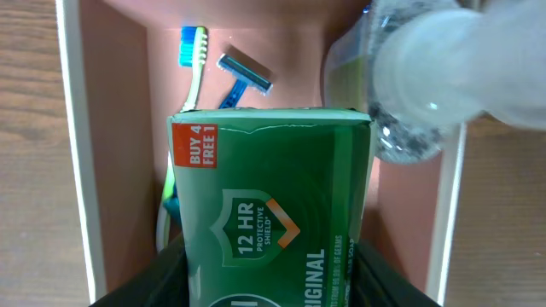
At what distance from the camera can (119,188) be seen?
0.560 ft

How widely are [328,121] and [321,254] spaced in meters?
0.04

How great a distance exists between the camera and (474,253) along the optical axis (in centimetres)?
24.5

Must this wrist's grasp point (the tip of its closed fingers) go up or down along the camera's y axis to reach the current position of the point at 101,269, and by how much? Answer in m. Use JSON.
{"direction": "down", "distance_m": 0.029}

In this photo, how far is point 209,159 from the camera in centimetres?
6.9

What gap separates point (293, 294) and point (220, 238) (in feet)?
0.08

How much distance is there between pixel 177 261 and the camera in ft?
0.24

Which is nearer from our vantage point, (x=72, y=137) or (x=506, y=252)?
(x=72, y=137)

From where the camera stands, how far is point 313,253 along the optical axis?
0.07 m

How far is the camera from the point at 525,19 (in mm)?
61

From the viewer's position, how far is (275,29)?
8.16 inches

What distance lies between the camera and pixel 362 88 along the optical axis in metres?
0.12

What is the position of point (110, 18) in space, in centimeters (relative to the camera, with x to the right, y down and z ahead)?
(-9.1, -7.6, 15.6)

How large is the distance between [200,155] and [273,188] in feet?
0.07

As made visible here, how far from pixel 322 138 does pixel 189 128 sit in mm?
33

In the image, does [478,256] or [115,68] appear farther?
[478,256]

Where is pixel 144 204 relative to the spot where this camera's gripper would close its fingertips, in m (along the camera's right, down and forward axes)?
(-0.094, 0.004, 0.113)

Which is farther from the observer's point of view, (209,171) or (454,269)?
(454,269)

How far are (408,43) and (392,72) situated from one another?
0.036 feet

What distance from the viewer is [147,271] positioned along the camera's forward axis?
0.07 metres

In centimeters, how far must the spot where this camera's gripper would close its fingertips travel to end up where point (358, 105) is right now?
7.7

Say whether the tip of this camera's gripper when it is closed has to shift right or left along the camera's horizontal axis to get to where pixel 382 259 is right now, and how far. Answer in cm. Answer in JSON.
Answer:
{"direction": "right", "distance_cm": 3.1}

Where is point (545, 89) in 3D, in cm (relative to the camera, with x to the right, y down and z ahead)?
(6.2, -1.4, 6.2)

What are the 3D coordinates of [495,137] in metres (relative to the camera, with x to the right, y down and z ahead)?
(0.187, -0.012, 0.228)

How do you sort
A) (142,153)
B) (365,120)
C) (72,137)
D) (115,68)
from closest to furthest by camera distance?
(365,120)
(72,137)
(115,68)
(142,153)

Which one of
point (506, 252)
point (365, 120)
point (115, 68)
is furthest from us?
point (506, 252)

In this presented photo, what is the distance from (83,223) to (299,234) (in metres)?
0.12
